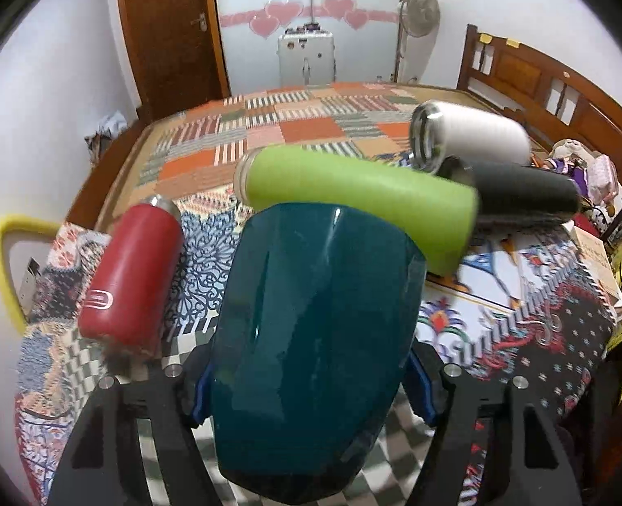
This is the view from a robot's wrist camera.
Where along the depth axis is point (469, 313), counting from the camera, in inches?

5.8 inches

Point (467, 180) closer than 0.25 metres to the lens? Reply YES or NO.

YES

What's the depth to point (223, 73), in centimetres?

145.2 centimetres

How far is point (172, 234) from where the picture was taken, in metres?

0.166 metres

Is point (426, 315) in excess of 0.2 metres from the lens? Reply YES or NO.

NO

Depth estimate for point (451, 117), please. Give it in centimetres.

18.3 centimetres

